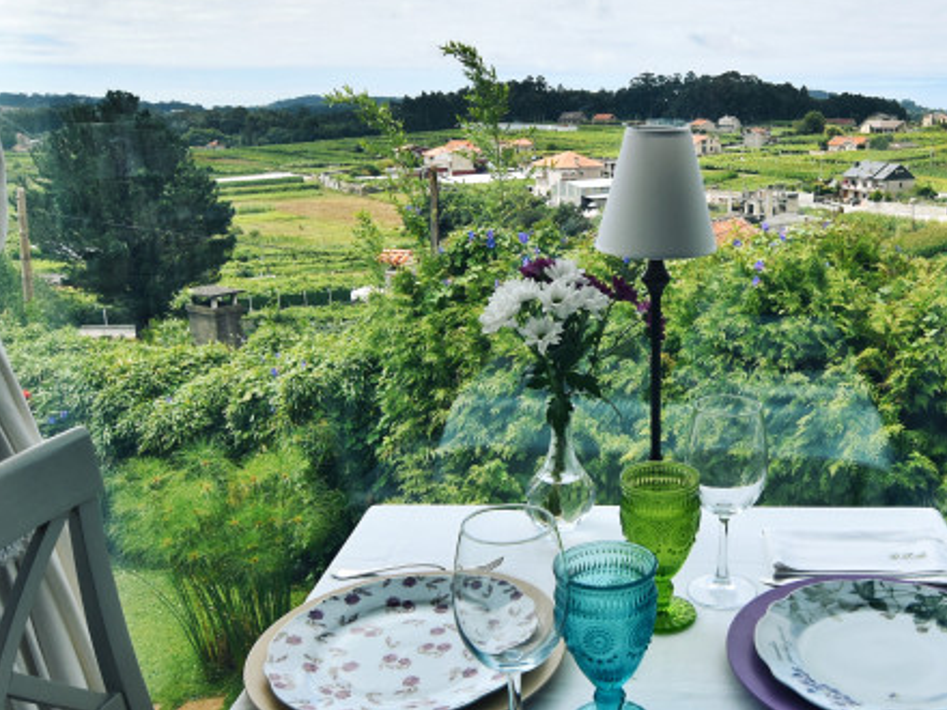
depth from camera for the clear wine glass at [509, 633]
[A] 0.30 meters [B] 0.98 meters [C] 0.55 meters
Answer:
B
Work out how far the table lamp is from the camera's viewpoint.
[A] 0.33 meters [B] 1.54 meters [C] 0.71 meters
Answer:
B
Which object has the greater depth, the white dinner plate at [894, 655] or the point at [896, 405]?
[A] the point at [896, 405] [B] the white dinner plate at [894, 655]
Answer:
A
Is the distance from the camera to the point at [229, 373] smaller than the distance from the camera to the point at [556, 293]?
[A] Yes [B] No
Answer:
B
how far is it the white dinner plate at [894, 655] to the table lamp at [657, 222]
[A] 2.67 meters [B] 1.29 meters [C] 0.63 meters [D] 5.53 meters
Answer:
C
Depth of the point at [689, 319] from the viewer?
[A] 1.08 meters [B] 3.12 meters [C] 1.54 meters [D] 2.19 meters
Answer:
D
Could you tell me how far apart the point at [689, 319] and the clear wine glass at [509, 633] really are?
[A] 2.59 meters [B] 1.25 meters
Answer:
B
